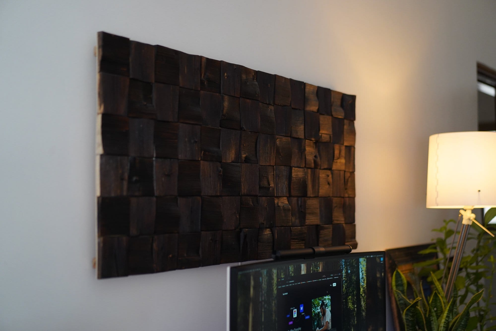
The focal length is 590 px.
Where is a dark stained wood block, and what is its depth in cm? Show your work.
Location: (113, 54)
Edges: (106, 32), (119, 74)
Apparent size = sqrt((119 - 106)**2 + (74 - 32)**2) = 44 px
Physical size ~ 10.8 cm
Distance = focal length * physical size / apparent size = 590 * 10.8 / 44 = 144.8 cm
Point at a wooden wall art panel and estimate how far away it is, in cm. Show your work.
Location: (215, 161)
Edges: (98, 143), (354, 181)
Apparent size = sqrt((354 - 98)**2 + (181 - 143)**2) = 259 px
Physical size ~ 70.2 cm
Distance = focal length * physical size / apparent size = 590 * 70.2 / 259 = 159.9 cm
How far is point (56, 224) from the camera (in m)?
1.39
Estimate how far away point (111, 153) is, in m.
1.42
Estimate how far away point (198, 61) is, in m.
1.58
